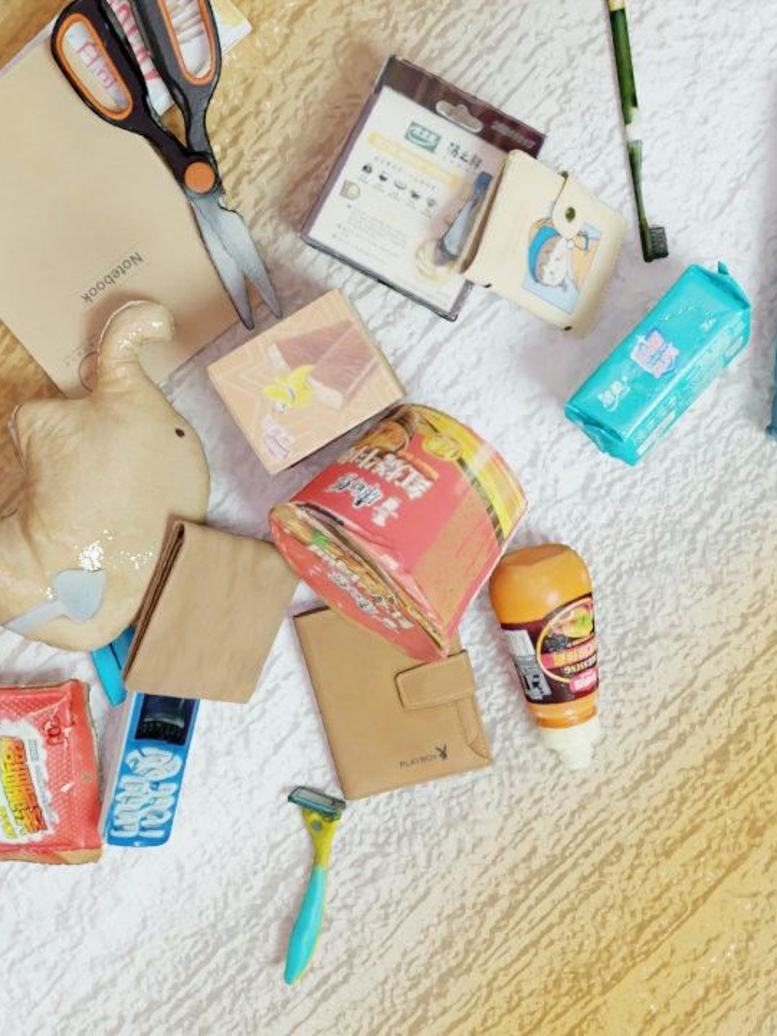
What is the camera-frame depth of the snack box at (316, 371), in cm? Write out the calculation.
Edge pixels: (235, 423), (374, 337)
Physical size across the line of sight ≈ 10.2 cm
Size in pixels = √((374 − 235)² + (423 − 337)²) = 163 px
Focal length ≈ 1320 px
Depth = focal length × physical size / size in pixels = 1320 × 10.2 / 163 = 82.6 cm
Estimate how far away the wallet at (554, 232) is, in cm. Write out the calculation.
Edge pixels: (577, 177), (520, 308)
Physical size across the line of sight ≈ 8.8 cm
Size in pixels = √((577 − 520)² + (308 − 177)²) = 143 px
Depth = focal length × physical size / size in pixels = 1320 × 8.8 / 143 = 81.2 cm
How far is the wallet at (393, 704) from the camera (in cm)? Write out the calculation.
Edge pixels: (323, 607), (371, 796)
Physical size across the line of sight ≈ 12.9 cm
Size in pixels = √((371 − 323)² + (796 − 607)²) = 195 px
Depth = focal length × physical size / size in pixels = 1320 × 12.9 / 195 = 87.3 cm
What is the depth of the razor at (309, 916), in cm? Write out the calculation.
Edge pixels: (296, 786), (292, 983)
Physical size across the line of sight ≈ 13.3 cm
Size in pixels = √((296 − 292)² + (983 − 786)²) = 197 px
Depth = focal length × physical size / size in pixels = 1320 × 13.3 / 197 = 89.1 cm
